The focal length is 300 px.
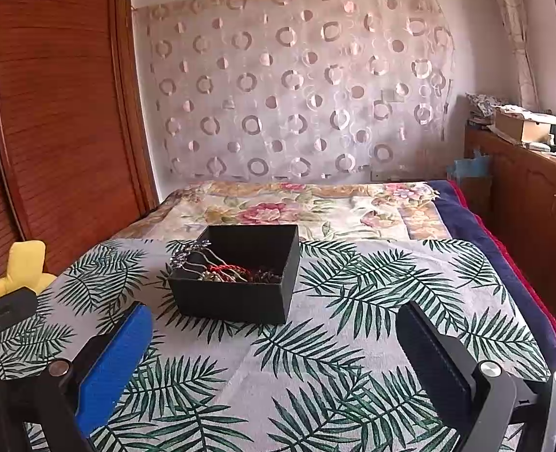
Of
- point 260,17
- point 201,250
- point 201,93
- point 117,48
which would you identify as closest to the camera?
point 201,250

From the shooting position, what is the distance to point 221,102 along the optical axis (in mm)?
2047

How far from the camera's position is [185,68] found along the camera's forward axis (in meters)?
1.957

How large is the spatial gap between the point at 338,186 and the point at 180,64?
5.001ft

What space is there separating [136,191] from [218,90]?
1064 mm

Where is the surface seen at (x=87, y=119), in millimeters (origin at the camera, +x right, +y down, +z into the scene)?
(-783, -433, 996)

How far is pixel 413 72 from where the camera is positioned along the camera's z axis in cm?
172.3

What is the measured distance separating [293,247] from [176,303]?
0.531 feet

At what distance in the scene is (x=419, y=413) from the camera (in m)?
0.188

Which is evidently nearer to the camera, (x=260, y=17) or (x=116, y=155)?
(x=116, y=155)

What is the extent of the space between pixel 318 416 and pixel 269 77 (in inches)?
82.36

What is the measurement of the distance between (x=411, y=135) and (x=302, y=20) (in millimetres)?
1114

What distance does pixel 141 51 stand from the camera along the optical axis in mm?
1919

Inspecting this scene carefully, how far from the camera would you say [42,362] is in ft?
0.816

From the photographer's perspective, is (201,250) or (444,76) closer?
(201,250)

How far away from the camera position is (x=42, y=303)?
35.1 cm

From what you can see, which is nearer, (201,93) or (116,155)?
(116,155)

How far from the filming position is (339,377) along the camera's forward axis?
0.237 meters

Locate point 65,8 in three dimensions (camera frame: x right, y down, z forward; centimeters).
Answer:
(-83.4, -85.3, 71.4)

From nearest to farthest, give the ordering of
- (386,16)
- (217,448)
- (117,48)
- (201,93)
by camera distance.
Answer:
(217,448)
(117,48)
(386,16)
(201,93)

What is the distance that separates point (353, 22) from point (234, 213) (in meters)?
1.540

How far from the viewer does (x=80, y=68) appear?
900 mm

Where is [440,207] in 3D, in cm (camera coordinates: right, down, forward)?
(69.5, -7.8, 115.5)
